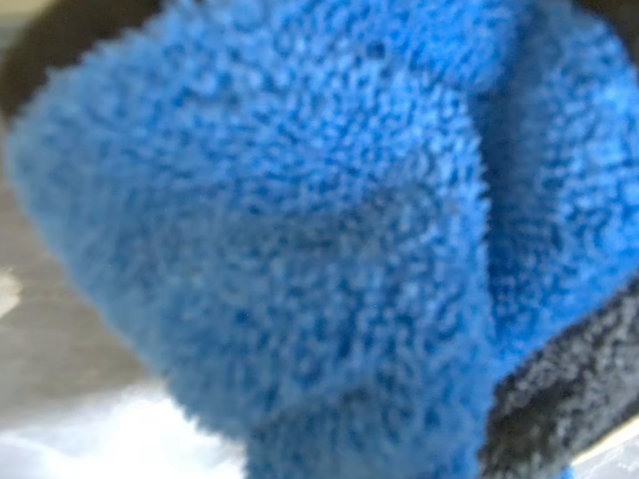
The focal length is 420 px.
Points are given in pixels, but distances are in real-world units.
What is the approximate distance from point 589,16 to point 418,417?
0.174 feet

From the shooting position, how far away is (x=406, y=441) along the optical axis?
5.5cm

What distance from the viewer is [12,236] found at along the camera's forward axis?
0.101 m

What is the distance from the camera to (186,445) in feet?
0.409

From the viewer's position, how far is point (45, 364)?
0.110 metres

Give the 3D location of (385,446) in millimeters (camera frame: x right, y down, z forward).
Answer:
(9, 24, 55)

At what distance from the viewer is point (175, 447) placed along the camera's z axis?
0.407ft

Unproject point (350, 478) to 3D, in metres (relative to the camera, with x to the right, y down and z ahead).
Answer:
(0.005, 0.028, 0.057)

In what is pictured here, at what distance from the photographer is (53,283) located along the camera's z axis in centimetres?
10.6

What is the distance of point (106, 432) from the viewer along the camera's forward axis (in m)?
0.118

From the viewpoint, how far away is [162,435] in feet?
0.401
